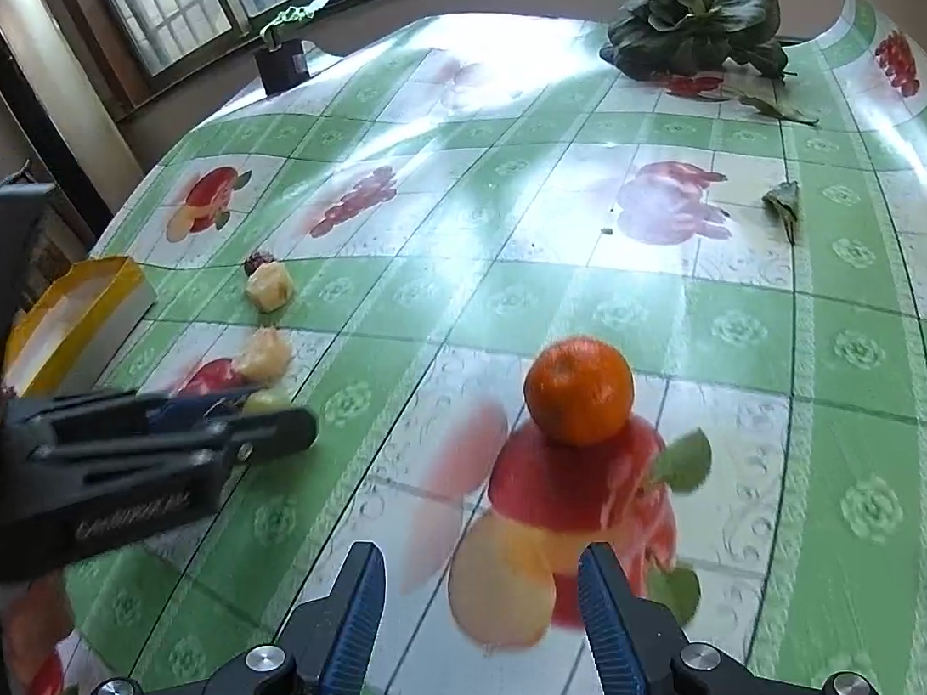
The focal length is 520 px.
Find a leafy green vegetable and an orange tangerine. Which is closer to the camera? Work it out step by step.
Leafy green vegetable: pixel (698, 31), depth ≈ 31.3 cm
Orange tangerine: pixel (579, 392), depth ≈ 15.6 cm
Comparison: 15.6 < 31.3
Closer: orange tangerine
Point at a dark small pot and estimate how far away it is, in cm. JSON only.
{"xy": [282, 60], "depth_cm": 46.5}
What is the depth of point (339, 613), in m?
0.091
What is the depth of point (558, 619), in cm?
14.2
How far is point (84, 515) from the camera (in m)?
0.103
